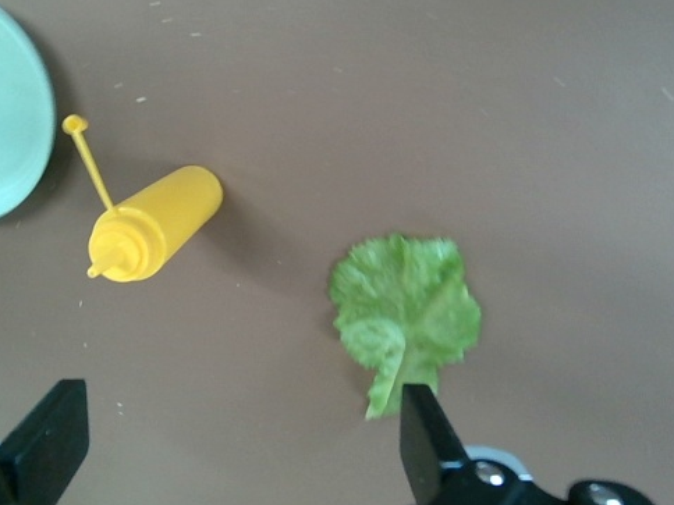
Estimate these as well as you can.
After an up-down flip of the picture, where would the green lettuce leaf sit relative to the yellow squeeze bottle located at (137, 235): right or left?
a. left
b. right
b

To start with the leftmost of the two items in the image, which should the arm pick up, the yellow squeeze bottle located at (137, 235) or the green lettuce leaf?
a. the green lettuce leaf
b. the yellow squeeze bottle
b

